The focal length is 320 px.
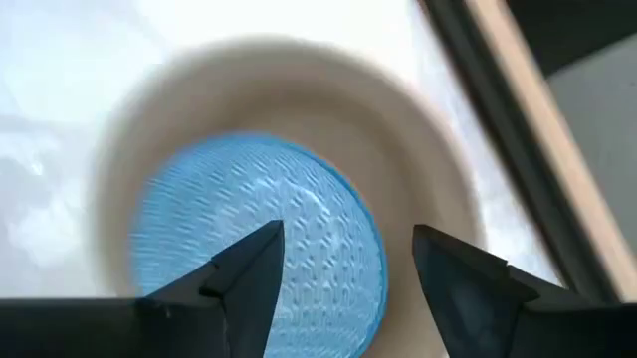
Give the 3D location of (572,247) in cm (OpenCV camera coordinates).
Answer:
(16.2, 4.3, 20.5)

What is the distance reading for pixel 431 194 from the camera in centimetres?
23.3

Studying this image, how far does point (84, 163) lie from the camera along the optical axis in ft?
0.895

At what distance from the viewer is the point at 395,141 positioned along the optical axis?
235 mm

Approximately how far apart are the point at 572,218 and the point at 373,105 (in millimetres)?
149

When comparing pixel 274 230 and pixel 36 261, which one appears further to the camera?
pixel 36 261

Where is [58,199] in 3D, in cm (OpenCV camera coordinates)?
(-23.0, 1.7, 27.8)

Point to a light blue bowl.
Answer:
(309, 239)

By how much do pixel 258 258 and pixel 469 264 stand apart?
49 mm

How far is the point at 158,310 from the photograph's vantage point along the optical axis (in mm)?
39

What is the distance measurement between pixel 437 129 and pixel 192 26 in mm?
213

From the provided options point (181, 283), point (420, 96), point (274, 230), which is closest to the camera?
point (181, 283)

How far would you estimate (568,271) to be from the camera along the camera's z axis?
208 millimetres

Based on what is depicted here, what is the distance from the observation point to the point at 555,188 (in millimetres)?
204

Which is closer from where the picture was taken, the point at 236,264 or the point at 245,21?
the point at 236,264

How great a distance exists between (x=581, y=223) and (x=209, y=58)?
0.293 metres

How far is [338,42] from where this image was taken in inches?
9.39

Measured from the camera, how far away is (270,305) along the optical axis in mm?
88
